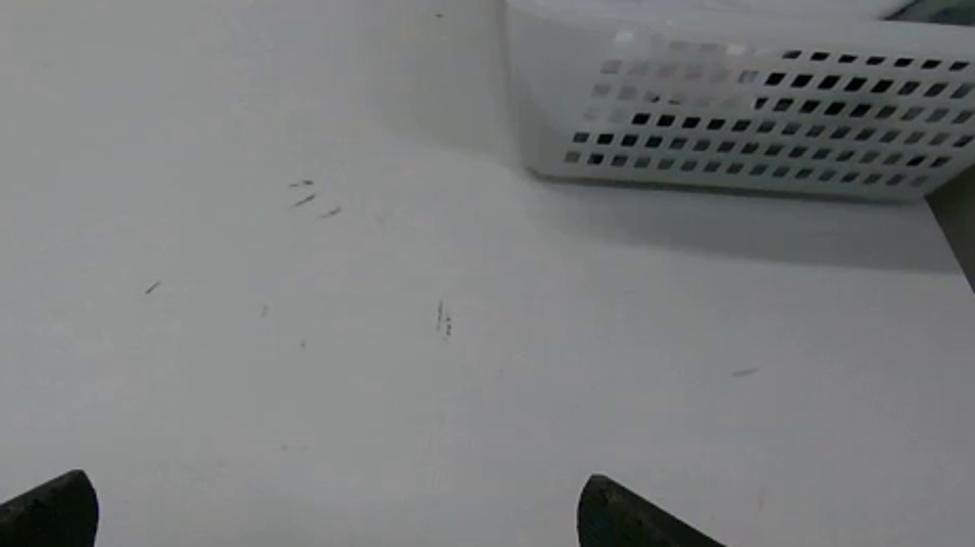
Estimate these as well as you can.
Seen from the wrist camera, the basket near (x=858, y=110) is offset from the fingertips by 20 cm to the right.
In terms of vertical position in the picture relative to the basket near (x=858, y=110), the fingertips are further down.
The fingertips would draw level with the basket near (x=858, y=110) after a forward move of 21 cm.
